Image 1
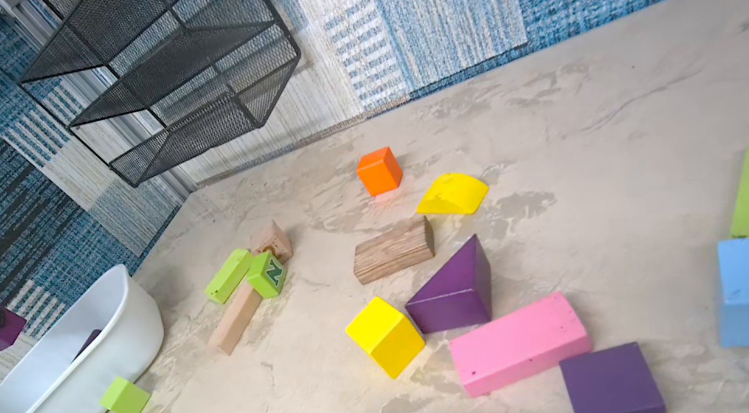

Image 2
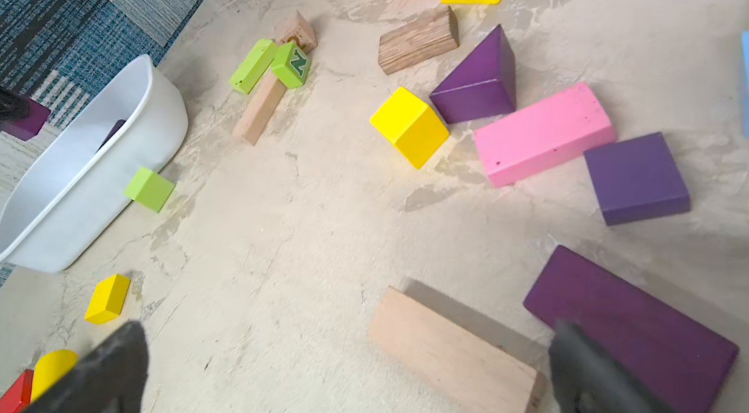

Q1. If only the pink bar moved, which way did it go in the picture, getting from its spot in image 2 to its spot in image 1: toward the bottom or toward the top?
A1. Toward the bottom

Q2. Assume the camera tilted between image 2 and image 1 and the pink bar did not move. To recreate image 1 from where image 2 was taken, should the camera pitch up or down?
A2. Up

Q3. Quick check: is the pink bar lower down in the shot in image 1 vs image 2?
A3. Yes

